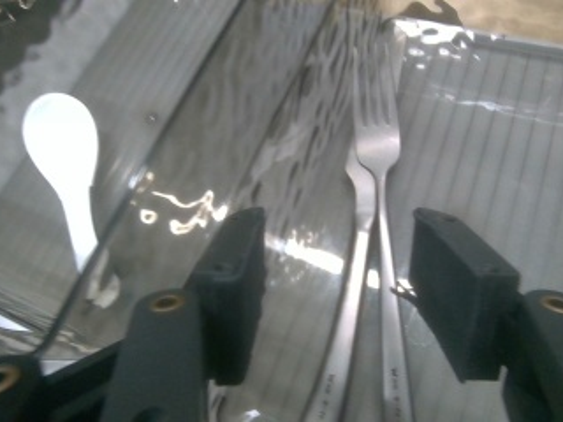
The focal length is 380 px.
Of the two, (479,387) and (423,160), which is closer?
(479,387)

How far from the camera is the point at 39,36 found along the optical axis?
24.3 centimetres

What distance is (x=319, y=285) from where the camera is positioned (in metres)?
0.186

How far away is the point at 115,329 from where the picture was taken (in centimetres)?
19.6

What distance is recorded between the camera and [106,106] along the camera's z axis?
0.259m

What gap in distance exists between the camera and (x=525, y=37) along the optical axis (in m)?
0.214

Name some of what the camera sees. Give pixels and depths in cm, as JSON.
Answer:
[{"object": "white spoon", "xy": [62, 139], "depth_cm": 23.1}]

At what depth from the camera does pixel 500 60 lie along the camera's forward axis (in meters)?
0.214

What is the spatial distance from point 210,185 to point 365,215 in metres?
0.078

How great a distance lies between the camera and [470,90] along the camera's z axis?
21.0cm

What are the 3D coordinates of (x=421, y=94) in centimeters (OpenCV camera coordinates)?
(8.1, -6.7, 21.5)

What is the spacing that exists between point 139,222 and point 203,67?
2.61 inches

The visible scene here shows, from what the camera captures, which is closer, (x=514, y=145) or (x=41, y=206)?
(x=514, y=145)

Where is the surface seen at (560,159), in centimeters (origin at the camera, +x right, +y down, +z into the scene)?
(14.2, -2.6, 18.6)

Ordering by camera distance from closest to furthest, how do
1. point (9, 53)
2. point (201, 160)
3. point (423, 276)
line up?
1. point (423, 276)
2. point (201, 160)
3. point (9, 53)

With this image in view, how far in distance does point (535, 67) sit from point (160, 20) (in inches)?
9.83

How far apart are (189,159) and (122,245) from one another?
0.045m

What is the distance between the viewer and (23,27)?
234 millimetres
